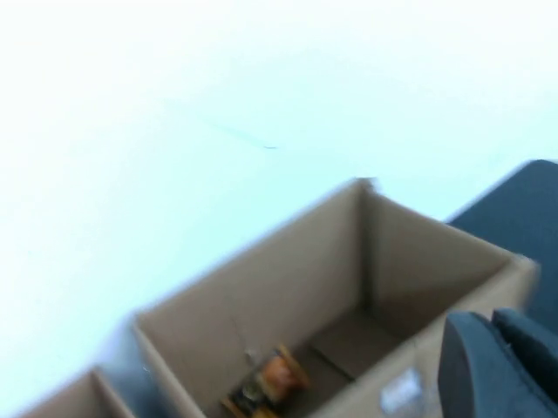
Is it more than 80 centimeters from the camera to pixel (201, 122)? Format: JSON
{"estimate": false}

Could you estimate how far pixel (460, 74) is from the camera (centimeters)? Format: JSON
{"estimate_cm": 62.8}

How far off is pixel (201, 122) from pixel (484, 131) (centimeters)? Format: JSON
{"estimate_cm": 44.3}

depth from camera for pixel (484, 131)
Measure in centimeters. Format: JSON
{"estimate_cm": 71.3}

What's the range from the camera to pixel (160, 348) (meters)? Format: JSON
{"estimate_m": 0.482}

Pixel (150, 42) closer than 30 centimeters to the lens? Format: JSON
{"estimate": false}

